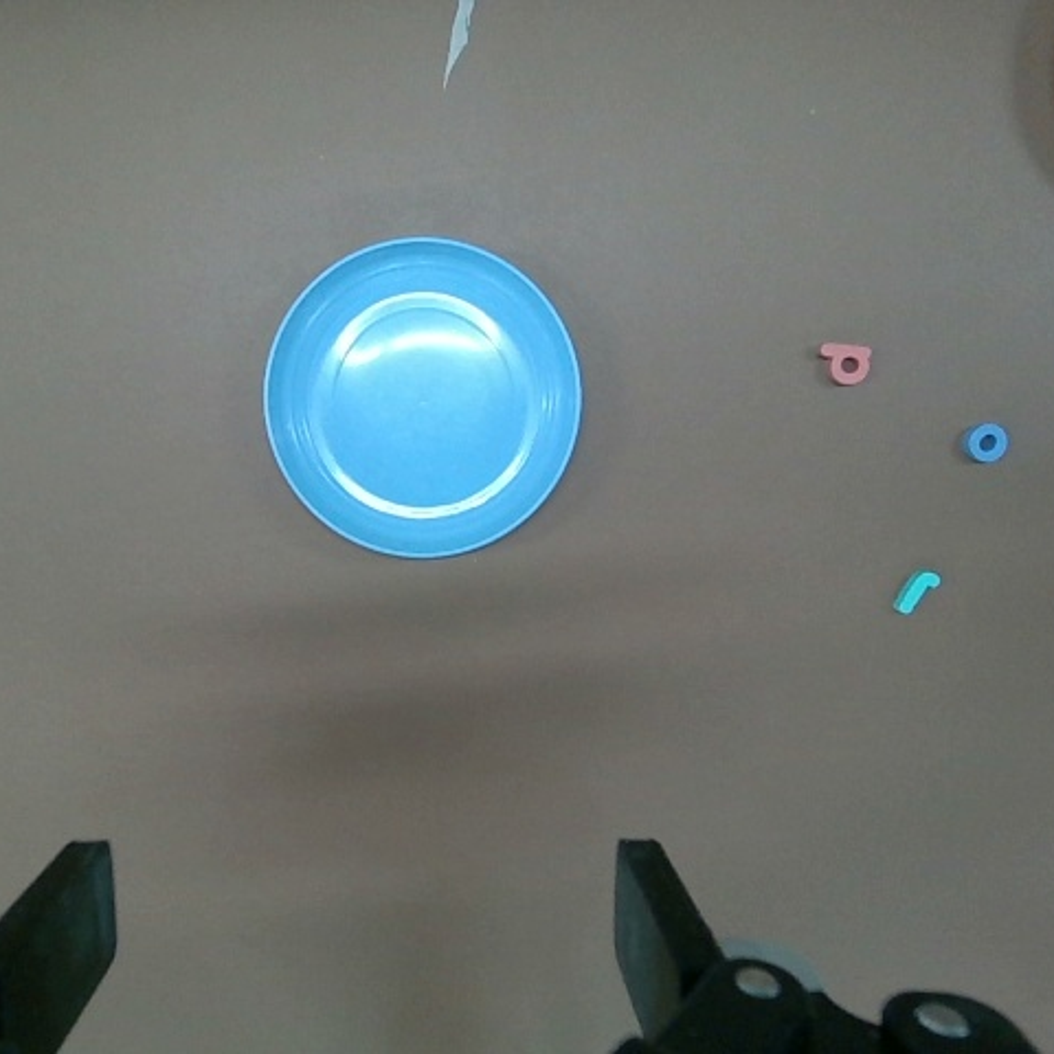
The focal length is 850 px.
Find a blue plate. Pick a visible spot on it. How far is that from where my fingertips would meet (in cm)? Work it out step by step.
Where the fingertips would meet: at (368, 858), depth ≈ 16.4 cm
Blue plate: at (422, 385), depth ≈ 54.6 cm
Ahead = object depth − fingertip depth = 54.6 − 16.4 = 38.2 cm
Right of the fingertips ≈ 1.1 cm
Down from the fingertips ≈ -15.9 cm
Distance = √(ahead² + right² + down²) = √(38.2² + 1.1² + (-15.9)²) = 41.4 cm
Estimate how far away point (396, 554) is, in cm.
54.6
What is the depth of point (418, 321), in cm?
54.0
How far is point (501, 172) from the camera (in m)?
0.532
